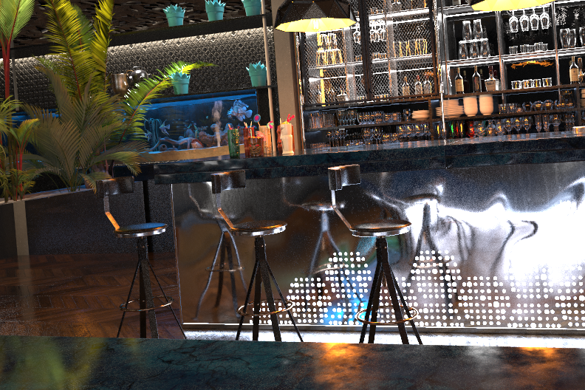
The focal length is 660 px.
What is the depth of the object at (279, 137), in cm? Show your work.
Edge pixels: (278, 125), (281, 154)
Actual size ≈ 20.9 cm
Apparent size = √((281 - 278)² + (154 - 125)²) = 29 px
Depth = focal length · actual size / apparent size = 660 · 20.9 / 29 = 475.7 cm
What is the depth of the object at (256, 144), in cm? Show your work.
Edge pixels: (254, 126), (254, 157)
Actual size ≈ 21.1 cm
Apparent size = 157 - 126 = 31 px
Depth = focal length · actual size / apparent size = 660 · 21.1 / 31 = 449.2 cm
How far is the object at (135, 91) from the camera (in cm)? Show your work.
Edge pixels: (120, 95), (154, 95)
Actual size ≈ 43.4 cm
Apparent size = 154 - 120 = 34 px
Depth = focal length · actual size / apparent size = 660 · 43.4 / 34 = 842.5 cm
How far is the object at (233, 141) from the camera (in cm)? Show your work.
Edge pixels: (230, 123), (231, 158)
Actual size ≈ 24.8 cm
Apparent size = √((231 - 230)² + (158 - 123)²) = 35 px
Depth = focal length · actual size / apparent size = 660 · 24.8 / 35 = 467.7 cm
